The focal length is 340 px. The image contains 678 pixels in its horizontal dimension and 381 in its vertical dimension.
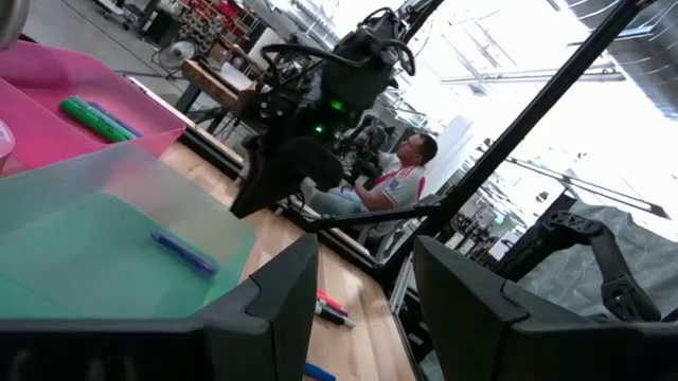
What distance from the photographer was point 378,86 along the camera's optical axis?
34.7 cm

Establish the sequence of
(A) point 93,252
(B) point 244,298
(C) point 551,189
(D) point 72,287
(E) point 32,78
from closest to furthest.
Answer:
(B) point 244,298
(D) point 72,287
(A) point 93,252
(E) point 32,78
(C) point 551,189

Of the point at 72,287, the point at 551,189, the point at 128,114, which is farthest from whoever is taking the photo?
the point at 551,189

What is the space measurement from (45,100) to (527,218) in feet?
15.970

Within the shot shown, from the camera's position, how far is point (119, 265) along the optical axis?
13.11 inches

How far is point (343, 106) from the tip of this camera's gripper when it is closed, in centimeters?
26.2

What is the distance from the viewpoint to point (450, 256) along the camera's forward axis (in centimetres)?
9.0

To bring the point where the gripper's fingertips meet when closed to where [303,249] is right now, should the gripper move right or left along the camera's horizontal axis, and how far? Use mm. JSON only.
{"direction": "left", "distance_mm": 20}

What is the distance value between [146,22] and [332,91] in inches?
236.89

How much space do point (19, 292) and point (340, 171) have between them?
10.73 inches

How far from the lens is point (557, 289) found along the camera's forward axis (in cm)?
217.9

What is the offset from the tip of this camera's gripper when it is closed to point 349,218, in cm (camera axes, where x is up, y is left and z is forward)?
(-3.6, -0.8, 67.5)

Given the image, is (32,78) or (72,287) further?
(32,78)

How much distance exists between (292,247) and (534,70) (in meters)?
4.718

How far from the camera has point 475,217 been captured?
4.695 meters

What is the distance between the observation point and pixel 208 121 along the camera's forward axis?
2135 millimetres

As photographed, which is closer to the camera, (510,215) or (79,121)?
(79,121)

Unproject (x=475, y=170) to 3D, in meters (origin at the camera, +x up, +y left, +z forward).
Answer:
(0.053, -0.302, 0.775)

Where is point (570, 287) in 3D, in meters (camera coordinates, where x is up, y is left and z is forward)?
(-0.586, -1.442, 2.139)

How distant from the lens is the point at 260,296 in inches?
2.57

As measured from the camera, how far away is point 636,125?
3212 mm

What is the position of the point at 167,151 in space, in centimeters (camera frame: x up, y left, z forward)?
(7.7, 31.6, 62.4)

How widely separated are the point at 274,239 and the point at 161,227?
9.05 inches

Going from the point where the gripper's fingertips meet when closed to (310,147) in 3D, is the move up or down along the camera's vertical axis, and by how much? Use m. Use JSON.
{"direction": "up", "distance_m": 0.064}

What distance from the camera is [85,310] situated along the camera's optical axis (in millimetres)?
272

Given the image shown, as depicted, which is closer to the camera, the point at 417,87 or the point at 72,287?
the point at 72,287

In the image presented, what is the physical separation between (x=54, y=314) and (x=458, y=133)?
15.100 feet
